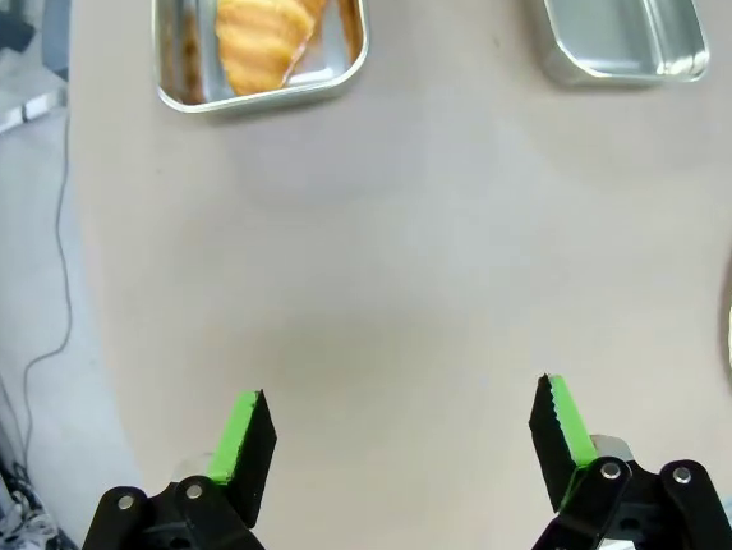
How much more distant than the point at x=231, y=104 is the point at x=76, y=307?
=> 98.2 cm
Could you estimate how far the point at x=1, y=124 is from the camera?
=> 114.1 cm
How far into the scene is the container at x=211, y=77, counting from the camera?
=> 28.6 cm
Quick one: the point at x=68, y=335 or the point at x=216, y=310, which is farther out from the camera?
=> the point at x=68, y=335
